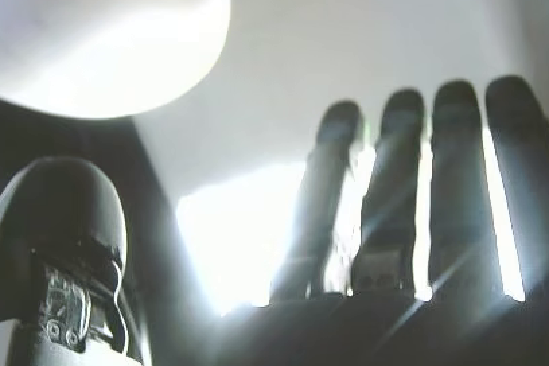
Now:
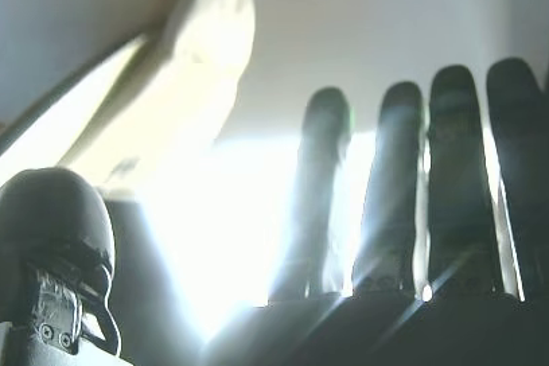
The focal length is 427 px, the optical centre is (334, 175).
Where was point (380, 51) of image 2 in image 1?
[395, 63]
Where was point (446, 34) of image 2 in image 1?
[456, 39]
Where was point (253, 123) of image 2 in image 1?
[282, 146]
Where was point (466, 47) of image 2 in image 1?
[477, 49]
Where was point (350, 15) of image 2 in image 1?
[363, 32]
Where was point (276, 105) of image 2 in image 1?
[302, 126]
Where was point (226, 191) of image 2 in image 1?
[261, 217]
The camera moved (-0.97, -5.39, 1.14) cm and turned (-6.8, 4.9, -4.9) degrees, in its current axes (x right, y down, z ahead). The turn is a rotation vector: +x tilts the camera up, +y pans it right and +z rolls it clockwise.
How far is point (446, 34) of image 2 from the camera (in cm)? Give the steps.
In image 1: (456, 39)
Lens distortion: small
Corrected for the turn = (456, 39) rotated by (6.8, -4.9, 4.9) degrees = (435, -6)
Disparity in y = -6 - 34 = -40 px
Pixels from centre = -6 - 175 = -181 px
Depth = (focal length * move down - pixels from centre * move ahead) / disparity = (427 * (-5.39) - (-181) * 1.14) / (-40) = (-2301.53 - (-206.34)) / (-40) = -2095.19 / (-40) = 52.4 cm
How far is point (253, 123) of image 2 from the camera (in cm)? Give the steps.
In image 1: (282, 146)
Lens distortion: small
Corrected for the turn = (282, 146) rotated by (6.8, -4.9, 4.9) degrees = (248, 88)
Disparity in y = 88 - 123 = -35 px
Pixels from centre = 88 - 175 = -87 px
Depth = (focal length * move down - pixels from centre * move ahead) / disparity = (427 * (-5.39) - (-87) * 1.14) / (-35) = (-2301.53 - (-99.18)) / (-35) = -2202.35 / (-35) = 62.9 cm
